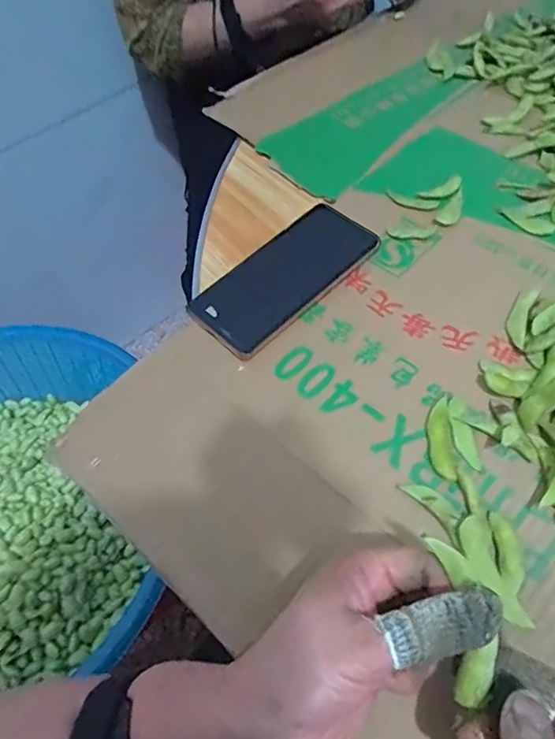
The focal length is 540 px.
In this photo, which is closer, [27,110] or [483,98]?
[483,98]

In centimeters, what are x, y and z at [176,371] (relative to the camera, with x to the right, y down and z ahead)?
(-7.4, 0.1, 39.2)

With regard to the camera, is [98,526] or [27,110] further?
[27,110]

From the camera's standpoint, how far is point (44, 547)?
487 mm

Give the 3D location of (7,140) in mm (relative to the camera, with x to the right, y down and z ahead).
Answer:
(-372, -315, 737)

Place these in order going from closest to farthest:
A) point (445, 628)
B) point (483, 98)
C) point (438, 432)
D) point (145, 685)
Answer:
point (445, 628) < point (145, 685) < point (438, 432) < point (483, 98)

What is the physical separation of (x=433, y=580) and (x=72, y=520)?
14.53 inches

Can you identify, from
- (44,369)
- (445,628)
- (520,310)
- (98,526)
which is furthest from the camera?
(44,369)

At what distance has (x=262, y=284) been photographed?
0.440 meters

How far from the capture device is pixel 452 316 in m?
0.426

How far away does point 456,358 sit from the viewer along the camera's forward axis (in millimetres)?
407

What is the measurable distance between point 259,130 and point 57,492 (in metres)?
0.473

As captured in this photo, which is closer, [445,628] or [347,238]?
[445,628]

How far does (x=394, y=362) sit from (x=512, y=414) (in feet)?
0.295

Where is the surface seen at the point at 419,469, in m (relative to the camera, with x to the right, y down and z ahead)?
(0.096, 0.068, 0.364)

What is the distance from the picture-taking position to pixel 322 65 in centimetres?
66.4

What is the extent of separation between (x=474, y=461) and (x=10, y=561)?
15.84 inches

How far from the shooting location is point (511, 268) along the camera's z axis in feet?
1.455

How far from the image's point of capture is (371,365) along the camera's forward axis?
407mm

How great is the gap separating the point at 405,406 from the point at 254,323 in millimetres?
133

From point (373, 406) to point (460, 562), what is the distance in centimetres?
14.8

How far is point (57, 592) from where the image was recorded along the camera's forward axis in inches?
18.65

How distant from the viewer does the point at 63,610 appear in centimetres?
47.2
